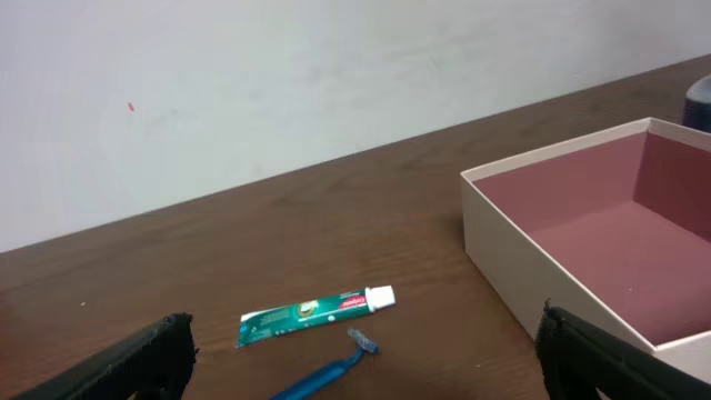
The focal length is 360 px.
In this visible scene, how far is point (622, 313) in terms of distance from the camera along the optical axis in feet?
0.88

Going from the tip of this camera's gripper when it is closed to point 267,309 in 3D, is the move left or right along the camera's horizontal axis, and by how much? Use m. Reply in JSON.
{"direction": "left", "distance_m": 0.088}

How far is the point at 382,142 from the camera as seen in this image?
2.063 ft

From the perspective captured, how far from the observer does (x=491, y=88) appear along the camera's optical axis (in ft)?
2.04

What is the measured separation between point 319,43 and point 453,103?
249mm

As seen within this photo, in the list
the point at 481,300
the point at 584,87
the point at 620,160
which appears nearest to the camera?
the point at 481,300

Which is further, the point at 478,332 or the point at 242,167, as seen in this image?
the point at 242,167

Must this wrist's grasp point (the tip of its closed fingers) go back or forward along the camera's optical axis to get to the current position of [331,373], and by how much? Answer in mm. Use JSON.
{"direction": "forward", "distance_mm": 177}

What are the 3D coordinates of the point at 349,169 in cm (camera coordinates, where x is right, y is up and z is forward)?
(-1.4, 5.0, 57.9)

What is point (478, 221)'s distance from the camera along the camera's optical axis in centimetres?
30.3

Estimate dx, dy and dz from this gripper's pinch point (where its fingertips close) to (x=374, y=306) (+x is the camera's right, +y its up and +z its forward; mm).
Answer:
(15, -58, 218)

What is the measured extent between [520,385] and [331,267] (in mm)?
206

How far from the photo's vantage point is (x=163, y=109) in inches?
20.81

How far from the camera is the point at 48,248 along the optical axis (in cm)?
55.6

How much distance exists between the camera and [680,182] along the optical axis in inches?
12.33

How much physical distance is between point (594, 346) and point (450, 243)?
307 mm

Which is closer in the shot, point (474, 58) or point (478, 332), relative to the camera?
point (478, 332)

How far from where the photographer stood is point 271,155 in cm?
59.7

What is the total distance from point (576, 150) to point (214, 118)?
0.48 meters

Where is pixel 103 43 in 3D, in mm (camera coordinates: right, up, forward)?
(-339, 209, 475)

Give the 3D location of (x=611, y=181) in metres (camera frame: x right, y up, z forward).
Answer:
(0.252, 0.019, 0.356)

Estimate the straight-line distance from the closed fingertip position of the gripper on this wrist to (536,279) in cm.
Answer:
17.1

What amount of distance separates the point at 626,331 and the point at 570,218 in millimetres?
237

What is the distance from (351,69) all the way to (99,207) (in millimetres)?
462

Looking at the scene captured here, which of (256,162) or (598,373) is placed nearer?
(598,373)

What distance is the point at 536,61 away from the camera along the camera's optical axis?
616 mm

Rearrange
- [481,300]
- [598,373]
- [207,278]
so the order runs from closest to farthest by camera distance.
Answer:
[598,373]
[481,300]
[207,278]
